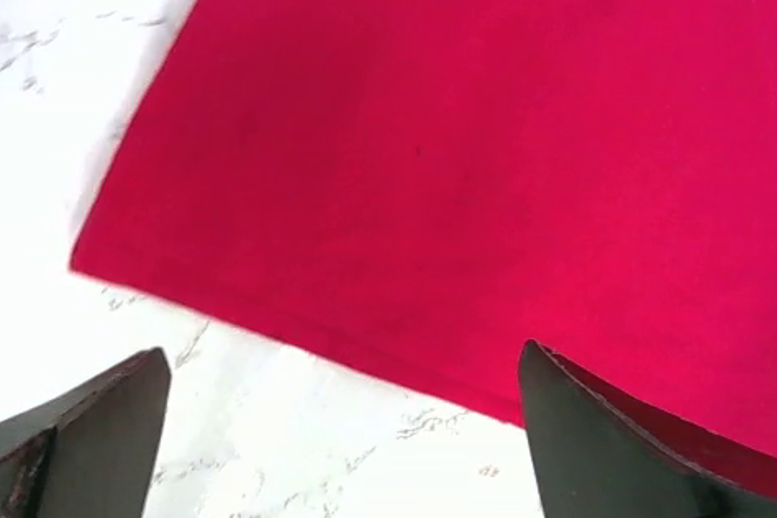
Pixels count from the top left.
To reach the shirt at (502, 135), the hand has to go right.
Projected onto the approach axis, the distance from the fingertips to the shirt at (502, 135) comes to 12.0 cm.
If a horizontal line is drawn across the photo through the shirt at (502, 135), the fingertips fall below it.
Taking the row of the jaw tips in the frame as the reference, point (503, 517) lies below it.
